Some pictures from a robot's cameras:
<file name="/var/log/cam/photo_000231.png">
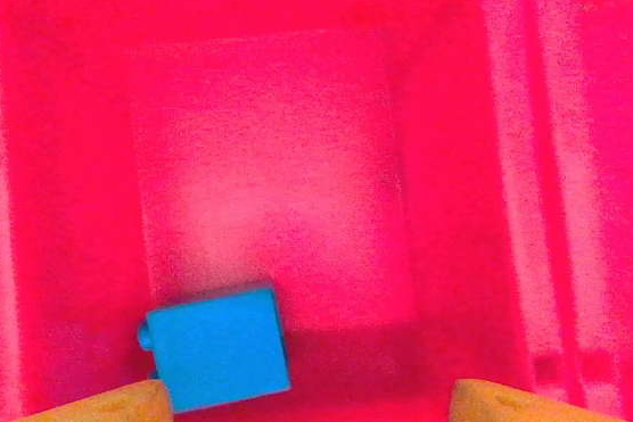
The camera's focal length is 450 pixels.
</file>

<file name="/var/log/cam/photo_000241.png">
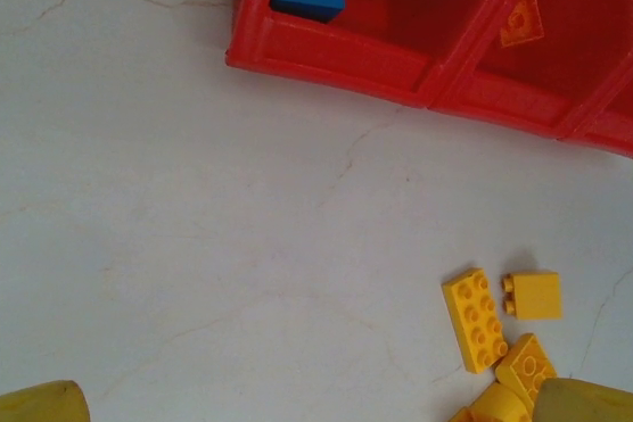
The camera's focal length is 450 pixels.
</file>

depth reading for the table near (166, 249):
21.4 cm
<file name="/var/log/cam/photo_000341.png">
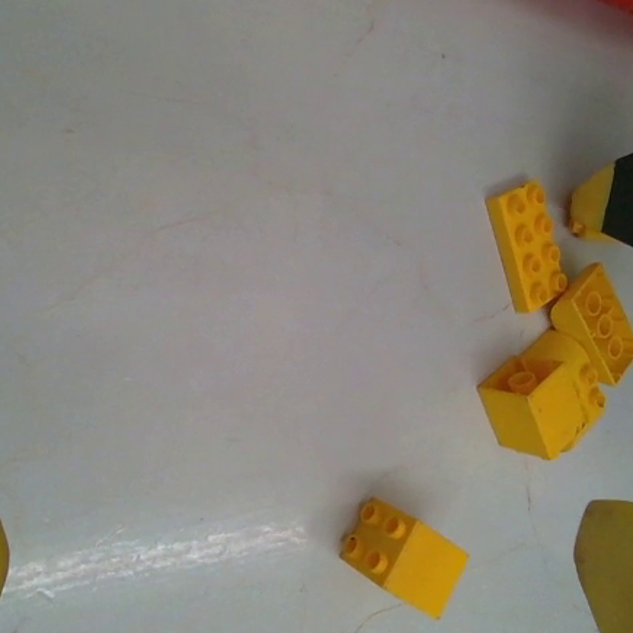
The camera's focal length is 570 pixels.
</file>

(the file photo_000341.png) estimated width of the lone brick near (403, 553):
3.0 cm
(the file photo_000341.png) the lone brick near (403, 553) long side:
5.0 cm
